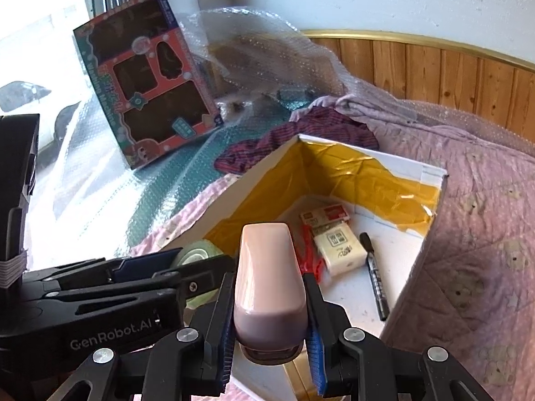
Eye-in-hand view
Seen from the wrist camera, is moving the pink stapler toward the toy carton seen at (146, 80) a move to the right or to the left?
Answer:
left
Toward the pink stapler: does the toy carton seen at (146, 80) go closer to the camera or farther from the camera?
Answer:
closer
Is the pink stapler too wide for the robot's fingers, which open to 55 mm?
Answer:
no
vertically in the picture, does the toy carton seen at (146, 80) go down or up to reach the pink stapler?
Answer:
down
